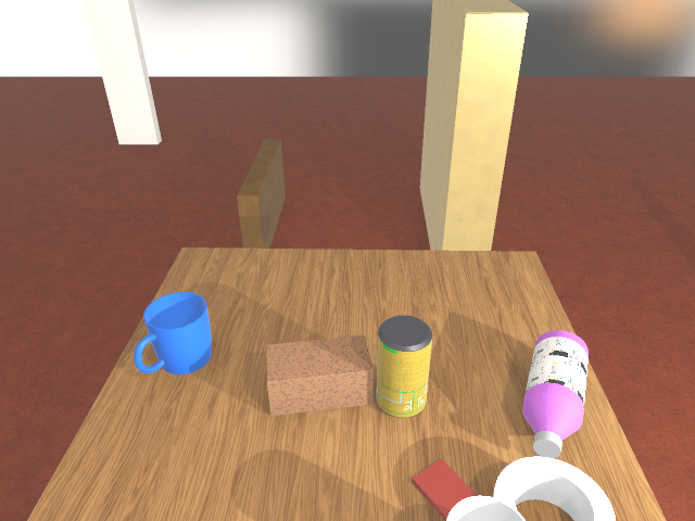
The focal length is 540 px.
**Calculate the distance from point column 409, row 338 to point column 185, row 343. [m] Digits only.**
0.309

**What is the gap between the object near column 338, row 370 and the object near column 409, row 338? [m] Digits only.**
0.005

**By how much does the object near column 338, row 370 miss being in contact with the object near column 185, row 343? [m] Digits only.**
0.094

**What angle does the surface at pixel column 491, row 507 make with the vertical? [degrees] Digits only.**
0

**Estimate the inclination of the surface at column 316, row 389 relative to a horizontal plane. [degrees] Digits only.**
90

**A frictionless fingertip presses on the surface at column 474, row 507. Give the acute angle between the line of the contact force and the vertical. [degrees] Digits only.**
90

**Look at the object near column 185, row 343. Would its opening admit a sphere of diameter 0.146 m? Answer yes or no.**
no

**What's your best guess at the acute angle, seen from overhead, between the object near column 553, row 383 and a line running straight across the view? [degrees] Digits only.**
67

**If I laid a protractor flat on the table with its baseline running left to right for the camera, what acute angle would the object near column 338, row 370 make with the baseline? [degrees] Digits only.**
8

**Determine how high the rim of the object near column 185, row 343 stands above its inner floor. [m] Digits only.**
0.080

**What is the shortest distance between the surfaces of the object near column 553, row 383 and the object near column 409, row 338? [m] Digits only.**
0.118

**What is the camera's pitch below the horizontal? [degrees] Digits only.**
33

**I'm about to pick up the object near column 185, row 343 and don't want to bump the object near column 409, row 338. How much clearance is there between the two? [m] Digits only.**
0.247

